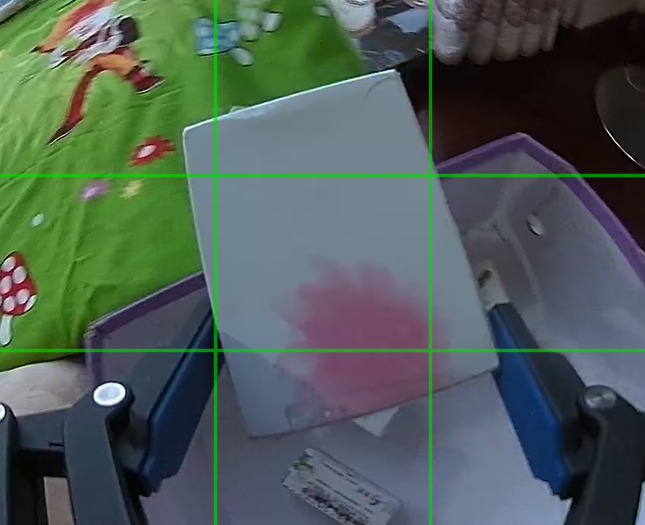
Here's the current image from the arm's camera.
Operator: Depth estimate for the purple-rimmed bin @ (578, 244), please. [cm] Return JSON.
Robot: {"result_cm": 25.7}
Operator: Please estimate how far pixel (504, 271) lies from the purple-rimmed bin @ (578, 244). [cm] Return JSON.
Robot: {"result_cm": 5.9}
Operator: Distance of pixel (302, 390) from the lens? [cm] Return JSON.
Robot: {"result_cm": 10.6}
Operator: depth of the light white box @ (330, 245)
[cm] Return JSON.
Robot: {"result_cm": 11.1}
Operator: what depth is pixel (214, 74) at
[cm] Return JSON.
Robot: {"result_cm": 30.7}
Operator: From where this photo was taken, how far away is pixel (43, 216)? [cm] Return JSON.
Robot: {"result_cm": 29.3}
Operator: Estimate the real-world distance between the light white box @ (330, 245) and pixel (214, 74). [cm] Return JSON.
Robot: {"result_cm": 25.1}
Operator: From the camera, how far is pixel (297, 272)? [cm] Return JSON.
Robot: {"result_cm": 11.1}
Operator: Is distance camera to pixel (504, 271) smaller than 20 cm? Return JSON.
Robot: {"result": false}
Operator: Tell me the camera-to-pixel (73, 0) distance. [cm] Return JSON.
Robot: {"result_cm": 44.9}
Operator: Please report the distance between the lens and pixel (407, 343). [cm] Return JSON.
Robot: {"result_cm": 10.6}
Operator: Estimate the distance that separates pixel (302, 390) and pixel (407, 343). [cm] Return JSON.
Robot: {"result_cm": 2.8}
